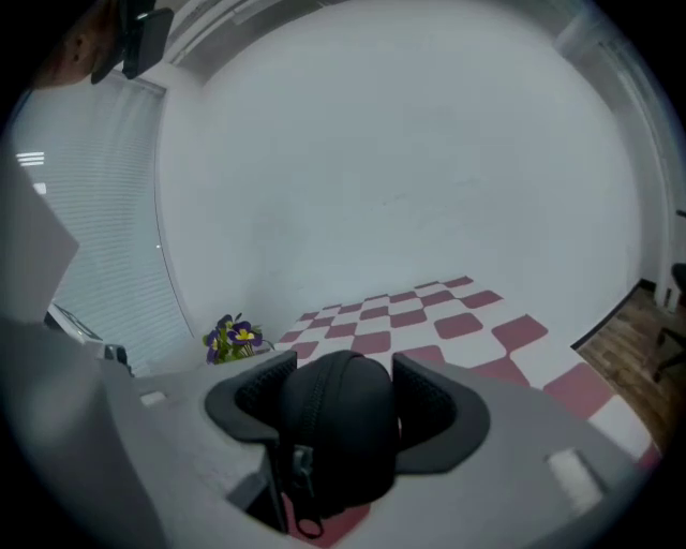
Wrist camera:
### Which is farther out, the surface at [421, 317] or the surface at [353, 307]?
surface at [353, 307]

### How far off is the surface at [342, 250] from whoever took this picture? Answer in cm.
58.1

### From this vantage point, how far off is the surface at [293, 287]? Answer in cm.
66.5

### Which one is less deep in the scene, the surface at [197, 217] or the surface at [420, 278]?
surface at [420, 278]

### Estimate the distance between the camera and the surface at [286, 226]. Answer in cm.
61.0

